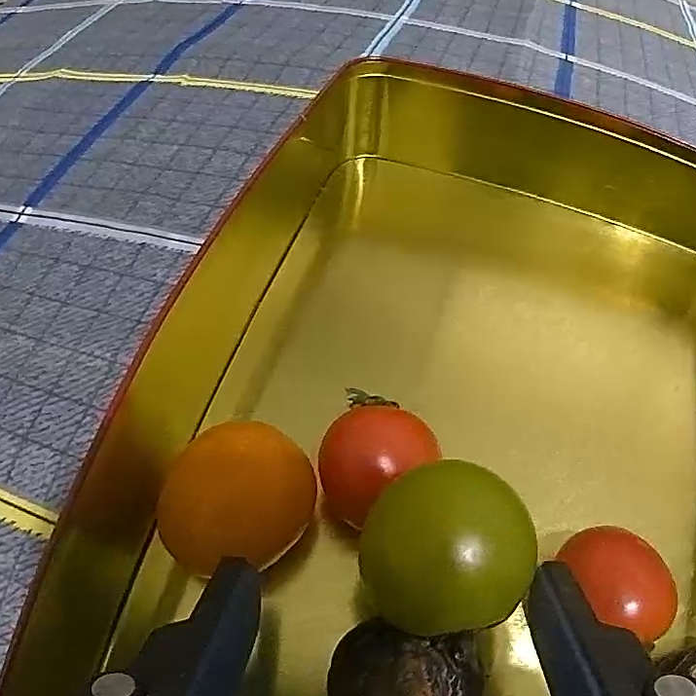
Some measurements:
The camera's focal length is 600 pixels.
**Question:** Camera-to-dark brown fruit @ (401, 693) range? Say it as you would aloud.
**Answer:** one hundred fifteen millimetres

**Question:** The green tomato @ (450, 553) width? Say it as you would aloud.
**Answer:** thirty-four millimetres

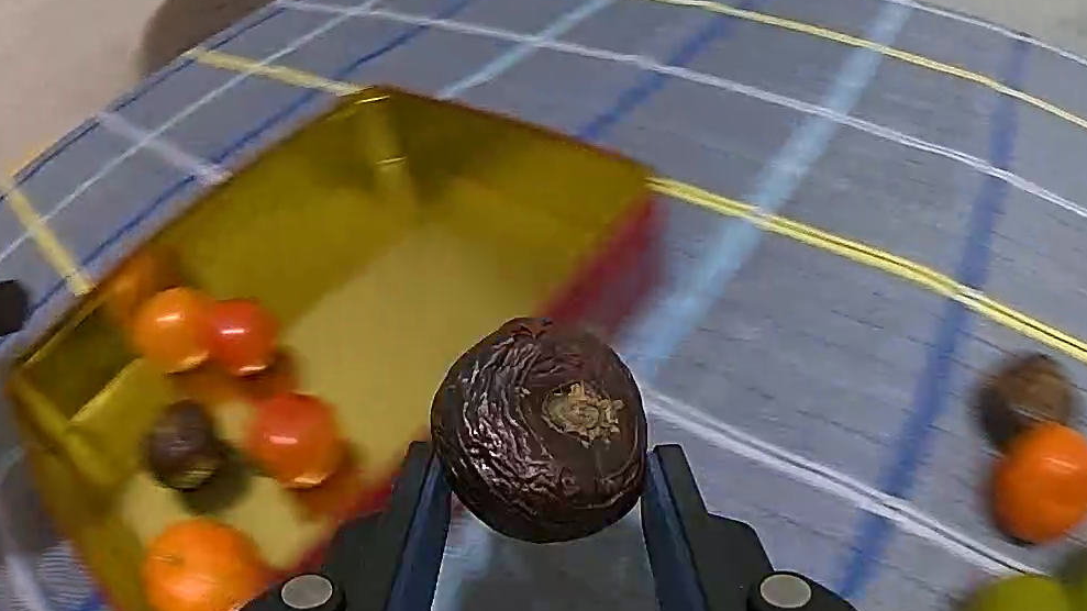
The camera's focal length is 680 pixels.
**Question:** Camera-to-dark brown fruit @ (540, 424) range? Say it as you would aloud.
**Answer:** one hundred nine millimetres

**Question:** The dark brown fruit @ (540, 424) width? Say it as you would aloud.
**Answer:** thirty-six millimetres

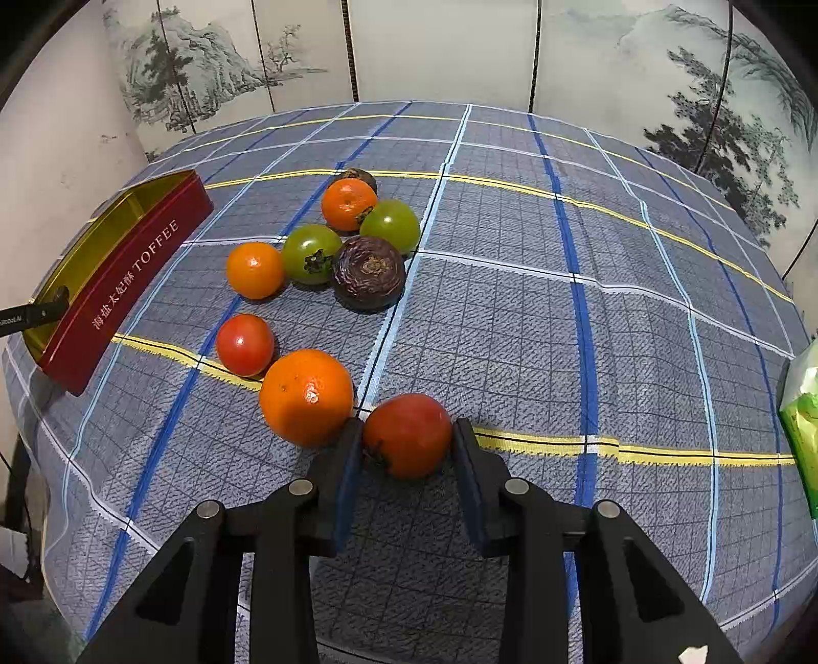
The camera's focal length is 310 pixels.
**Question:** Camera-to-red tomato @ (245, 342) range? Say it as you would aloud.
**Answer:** one hundred thirty-four millimetres

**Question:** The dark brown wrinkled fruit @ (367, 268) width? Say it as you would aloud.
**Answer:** thirty-eight millimetres

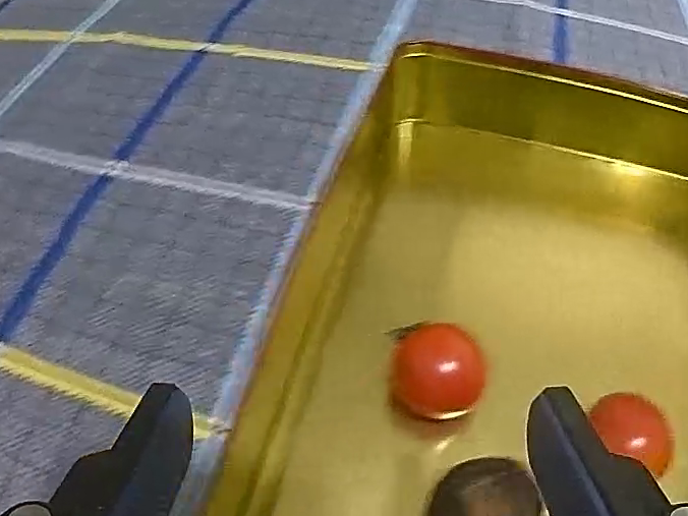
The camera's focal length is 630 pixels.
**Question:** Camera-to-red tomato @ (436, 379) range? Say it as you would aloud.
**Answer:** one hundred eighty-nine millimetres

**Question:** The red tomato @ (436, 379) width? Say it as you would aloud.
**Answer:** thirty millimetres

